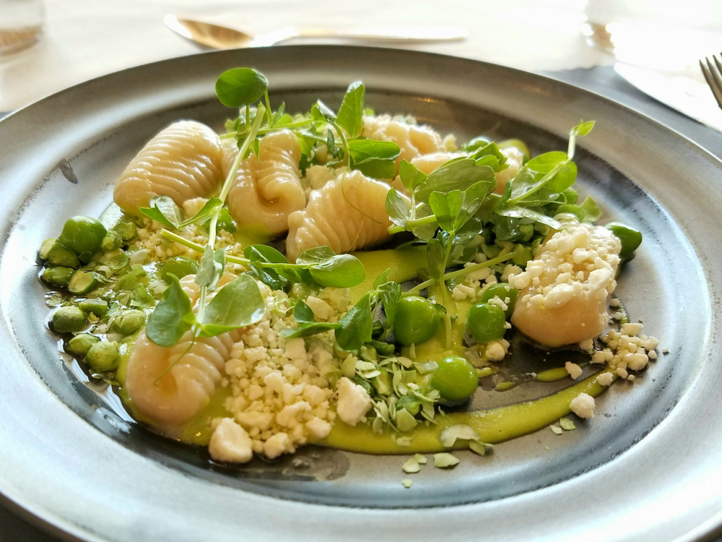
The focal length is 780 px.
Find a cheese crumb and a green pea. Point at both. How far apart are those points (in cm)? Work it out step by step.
Cheese crumb: pixel (352, 402), depth ≈ 17.8 cm
Green pea: pixel (415, 320), depth ≈ 19.7 cm
Offset across the image ≈ 2.3 cm
Depth offset = 19.7 − 17.8 = 1.9 cm
Total distance = √(offset across the image² + depth offset²) = √(2.3² + 1.9²) = 3.0 cm
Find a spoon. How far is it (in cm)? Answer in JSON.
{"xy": [284, 34], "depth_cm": 35.8}
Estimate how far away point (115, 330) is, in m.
0.196
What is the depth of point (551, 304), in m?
0.197
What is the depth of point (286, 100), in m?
0.288
